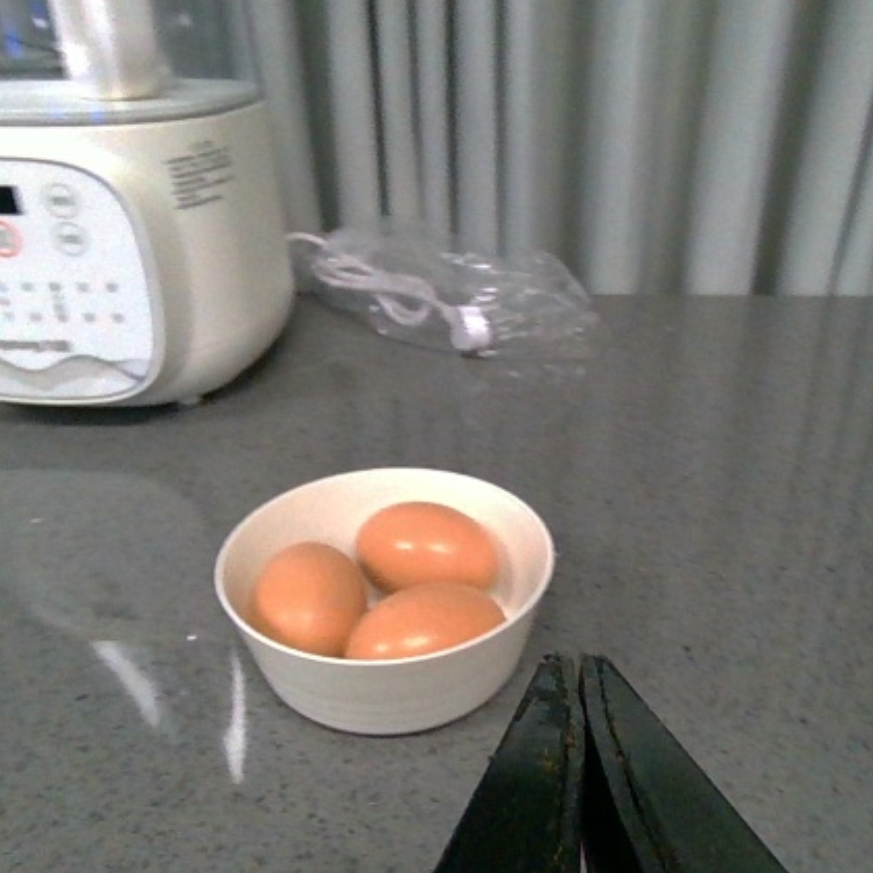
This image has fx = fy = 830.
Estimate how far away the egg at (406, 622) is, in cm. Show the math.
Actual size ≈ 5.0 cm
Edges: (351, 635), (494, 603)
Size in pixels = sqrt((494 - 351)^2 + (635 - 603)^2) = 147 px
Depth = focal length * actual size / size in pixels = 830 * 5.0 / 147 = 28.2 cm
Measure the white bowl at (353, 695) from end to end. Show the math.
Actual size ≈ 11.0 cm
Edges: (220, 600), (538, 600)
Size in pixels = 538 - 220 = 318 px
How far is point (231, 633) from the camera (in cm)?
33.0
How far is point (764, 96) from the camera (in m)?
0.627
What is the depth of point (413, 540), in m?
0.316
